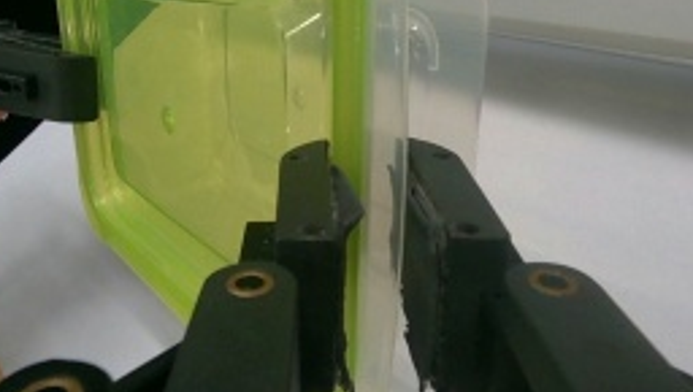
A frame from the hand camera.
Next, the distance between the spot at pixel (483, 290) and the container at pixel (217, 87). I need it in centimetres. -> Around 12.7 cm
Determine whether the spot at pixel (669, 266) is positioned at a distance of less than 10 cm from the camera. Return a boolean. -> False
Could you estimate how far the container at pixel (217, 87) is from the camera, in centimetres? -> Around 17.9 cm
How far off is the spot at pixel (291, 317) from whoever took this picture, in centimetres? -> Around 6.4 cm
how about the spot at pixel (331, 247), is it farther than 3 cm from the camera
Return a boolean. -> True
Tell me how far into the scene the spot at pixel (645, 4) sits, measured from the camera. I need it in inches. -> Around 10.1 in
